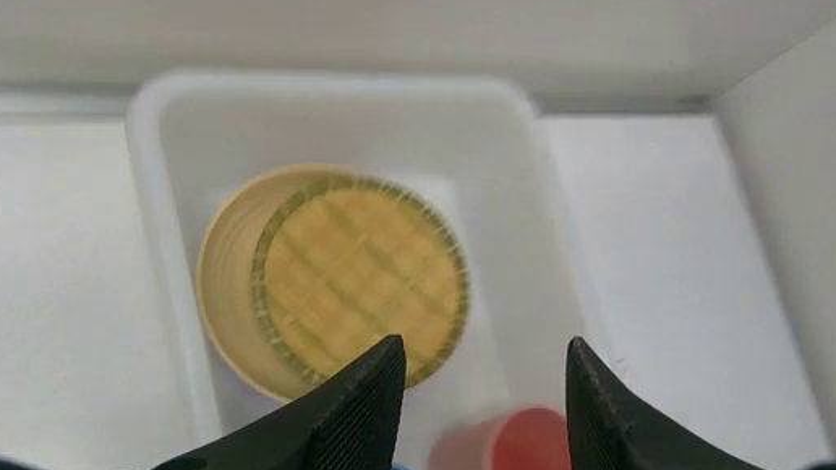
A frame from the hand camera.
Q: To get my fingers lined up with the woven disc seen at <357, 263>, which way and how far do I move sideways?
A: Just about 0.116 m to the left.
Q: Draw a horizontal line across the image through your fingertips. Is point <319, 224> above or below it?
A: Point <319, 224> appears above the fingertips in the image.
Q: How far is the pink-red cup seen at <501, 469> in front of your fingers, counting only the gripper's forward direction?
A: Looks like 0.097 m.
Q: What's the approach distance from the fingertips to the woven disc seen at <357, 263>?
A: The woven disc seen at <357, 263>: 0.247 m.
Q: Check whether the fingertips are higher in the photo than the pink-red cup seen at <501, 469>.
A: Yes.
